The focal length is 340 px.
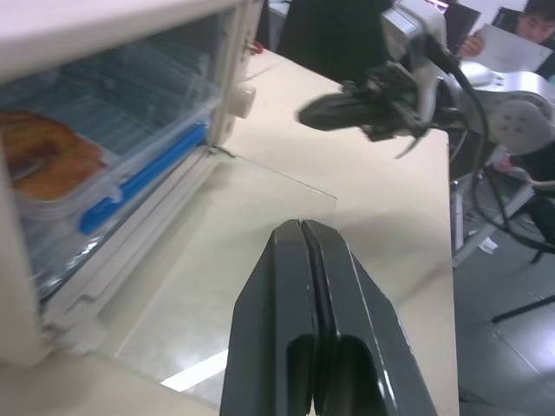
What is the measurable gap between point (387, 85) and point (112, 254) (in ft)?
0.840

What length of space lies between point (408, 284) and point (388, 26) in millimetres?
231

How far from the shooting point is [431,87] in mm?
290

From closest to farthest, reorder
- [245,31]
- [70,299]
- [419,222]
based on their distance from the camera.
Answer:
[70,299] < [245,31] < [419,222]

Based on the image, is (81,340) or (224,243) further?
(224,243)

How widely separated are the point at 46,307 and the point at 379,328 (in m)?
0.188

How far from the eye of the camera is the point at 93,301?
0.206 meters

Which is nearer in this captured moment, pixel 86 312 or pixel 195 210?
pixel 86 312

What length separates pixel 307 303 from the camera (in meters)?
0.063

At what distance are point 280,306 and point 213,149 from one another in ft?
1.065

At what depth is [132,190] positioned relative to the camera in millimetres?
242

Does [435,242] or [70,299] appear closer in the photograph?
[70,299]

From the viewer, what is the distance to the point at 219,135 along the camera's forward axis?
0.362 meters

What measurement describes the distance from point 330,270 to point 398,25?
0.256 m

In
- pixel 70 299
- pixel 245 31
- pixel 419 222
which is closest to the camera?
pixel 70 299

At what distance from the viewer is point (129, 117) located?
1.055 ft

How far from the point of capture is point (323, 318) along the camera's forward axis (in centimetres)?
6.1

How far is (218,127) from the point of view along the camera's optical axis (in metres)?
0.356

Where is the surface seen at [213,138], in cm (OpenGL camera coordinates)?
(-6.7, 7.5, -35.9)

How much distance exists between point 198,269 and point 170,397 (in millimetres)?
92

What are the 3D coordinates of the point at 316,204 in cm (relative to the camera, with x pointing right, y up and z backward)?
(4.2, 0.5, -37.1)

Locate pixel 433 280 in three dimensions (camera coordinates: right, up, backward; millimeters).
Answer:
(158, -72, -346)

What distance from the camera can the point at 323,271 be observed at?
0.069 metres
